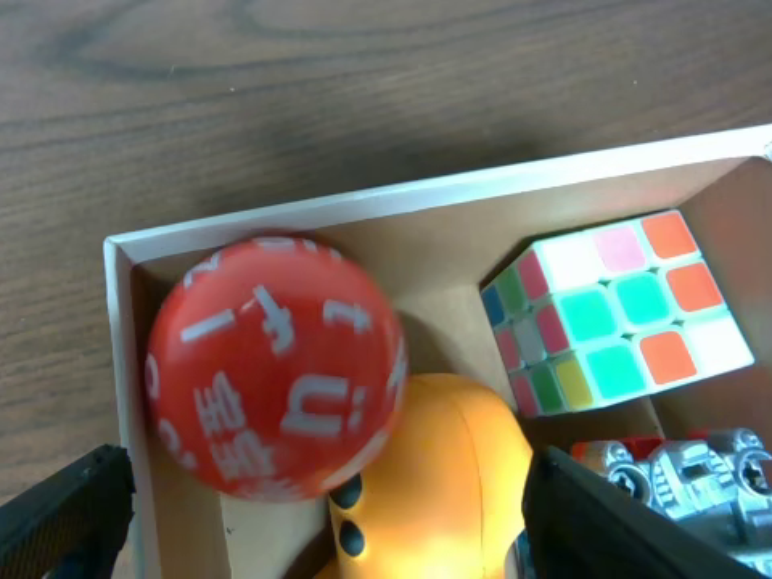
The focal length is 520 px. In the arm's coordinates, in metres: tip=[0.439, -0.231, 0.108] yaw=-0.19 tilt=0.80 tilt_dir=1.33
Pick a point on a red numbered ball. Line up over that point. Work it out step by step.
Red numbered ball: at (277, 364)
Going straight down, the gripper lands at: (312, 476)
Offset right in the picture: about -0.007 m
Offset up in the picture: about 0.022 m
Picture right, in the arm's axes = (cos(yaw), sin(yaw)) = (cos(-0.19), sin(-0.19)) = (0.982, -0.189)
Picture up, in the arm's axes = (-sin(yaw), cos(yaw)) = (0.189, 0.982)
Move = offset right * picture right + offset up * picture up = -0.007 * (0.982, -0.189) + 0.022 * (0.189, 0.982) = (-0.003, 0.023) m
Goal = tip + move = (0.439, -0.231) + (-0.003, 0.023) = (0.436, -0.208) m
Distance to move = sqrt((-0.003)^2 + 0.023^2) = 0.023 m
Already lined up (within 0.02 m)? 0.023 >= 0.02, so no
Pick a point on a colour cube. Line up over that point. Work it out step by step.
Colour cube: at (610, 316)
Going straight down, the gripper lands at: (312, 476)
Offset right in the picture: about 0.096 m
Offset up in the picture: about 0.050 m
Picture right, in the arm's axes = (cos(yaw), sin(yaw)) = (cos(-0.19), sin(-0.19)) = (0.982, -0.189)
Picture up, in the arm's axes = (-sin(yaw), cos(yaw)) = (0.189, 0.982)
Move = offset right * picture right + offset up * picture up = 0.096 * (0.982, -0.189) + 0.050 * (0.189, 0.982) = (0.104, 0.031) m
Goal = tip + move = (0.439, -0.231) + (0.104, 0.031) = (0.543, -0.200) m
Distance to move = sqrt(0.104^2 + 0.031^2) = 0.109 m
Already lined up (within 0.02 m)? 0.109 >= 0.02, so no
